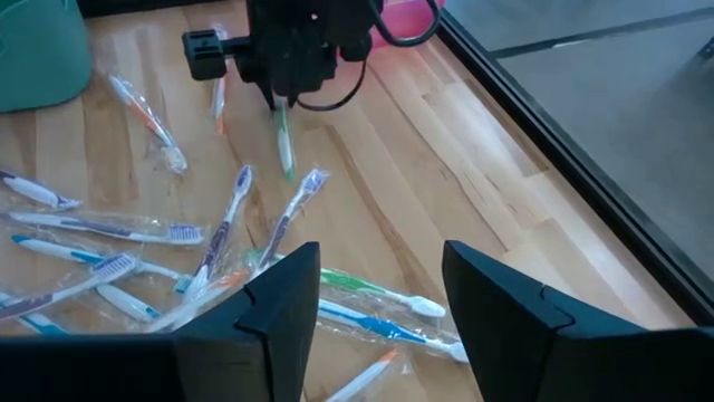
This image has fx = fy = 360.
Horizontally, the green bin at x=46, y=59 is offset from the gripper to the left.
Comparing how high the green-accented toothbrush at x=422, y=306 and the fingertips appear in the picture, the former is lower.
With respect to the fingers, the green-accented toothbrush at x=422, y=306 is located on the right.
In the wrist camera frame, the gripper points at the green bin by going up.
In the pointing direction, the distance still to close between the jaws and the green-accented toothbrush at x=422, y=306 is 164 mm.
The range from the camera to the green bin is 362 mm.
